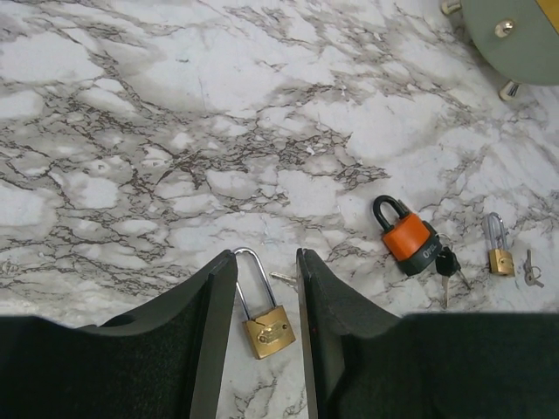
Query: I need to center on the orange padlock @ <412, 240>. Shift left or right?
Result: right
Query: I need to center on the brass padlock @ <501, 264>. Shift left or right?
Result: right
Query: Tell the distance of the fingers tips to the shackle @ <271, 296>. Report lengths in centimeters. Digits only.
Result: 10
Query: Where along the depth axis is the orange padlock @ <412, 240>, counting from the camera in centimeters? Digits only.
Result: 30
